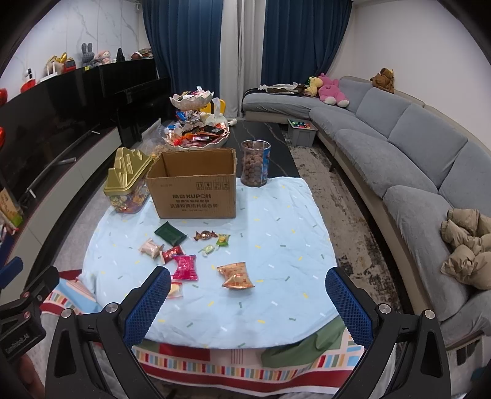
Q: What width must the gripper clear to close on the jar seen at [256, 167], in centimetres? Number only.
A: 9.2
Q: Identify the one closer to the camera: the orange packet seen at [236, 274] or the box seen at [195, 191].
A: orange packet
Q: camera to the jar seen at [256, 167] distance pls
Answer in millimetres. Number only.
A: 608
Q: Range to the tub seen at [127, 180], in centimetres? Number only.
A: 49.1
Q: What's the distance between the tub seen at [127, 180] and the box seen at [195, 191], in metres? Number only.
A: 0.243
